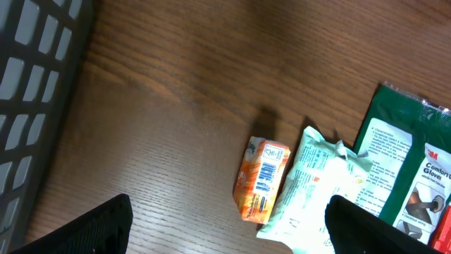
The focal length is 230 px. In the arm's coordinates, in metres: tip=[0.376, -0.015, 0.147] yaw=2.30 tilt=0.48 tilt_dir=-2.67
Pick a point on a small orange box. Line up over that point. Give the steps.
Small orange box: pixel (266, 154)
Going straight down, the gripper lands at: (208, 158)
Offset right in the image ≈ 0.049 m
Offset up in the image ≈ 0.010 m
Image right, in the arm's axes = (cos(yaw), sin(yaw)) = (cos(2.30), sin(2.30)) = (-0.666, 0.746)
Image up, in the arm's axes = (-sin(yaw), cos(yaw)) = (-0.746, -0.666)
Move = offset right × image right + offset up × image up = 0.049 × (-0.666, 0.746) + 0.010 × (-0.746, -0.666) = (-0.040, 0.030) m
Goal = tip + move = (0.376, -0.015) + (-0.040, 0.030) = (0.336, 0.015) m
Distance to move = √((-0.040)² + 0.030²) = 0.050 m
Lined up before the move (within 0.02 m)? 0.050 ≥ 0.02, so no
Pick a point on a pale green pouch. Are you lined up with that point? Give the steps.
Pale green pouch: pixel (329, 172)
Going straight down, the gripper lands at: (208, 158)
Offset right in the image ≈ 0.122 m
Offset up in the image ≈ -0.012 m
Image right, in the arm's axes = (cos(yaw), sin(yaw)) = (cos(2.30), sin(2.30)) = (-0.666, 0.746)
Image up, in the arm's axes = (-sin(yaw), cos(yaw)) = (-0.746, -0.666)
Move = offset right × image right + offset up × image up = 0.122 × (-0.666, 0.746) + (-0.012) × (-0.746, -0.666) = (-0.072, 0.099) m
Goal = tip + move = (0.376, -0.015) + (-0.072, 0.099) = (0.304, 0.084) m
Distance to move = √((-0.072)² + 0.099²) = 0.122 m
Lined up (within 0.02 m)? 0.122 ≥ 0.02, so no
